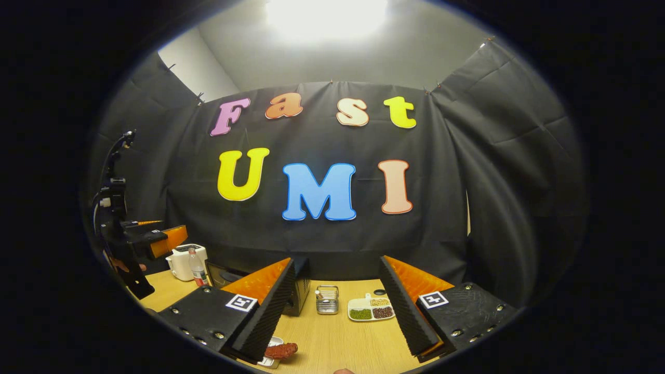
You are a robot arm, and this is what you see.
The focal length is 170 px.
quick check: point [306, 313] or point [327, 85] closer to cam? Point [306, 313]
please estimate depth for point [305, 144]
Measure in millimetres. Around 845 millimeters
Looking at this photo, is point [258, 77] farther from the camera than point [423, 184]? Yes
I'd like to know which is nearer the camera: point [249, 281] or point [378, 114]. Point [249, 281]
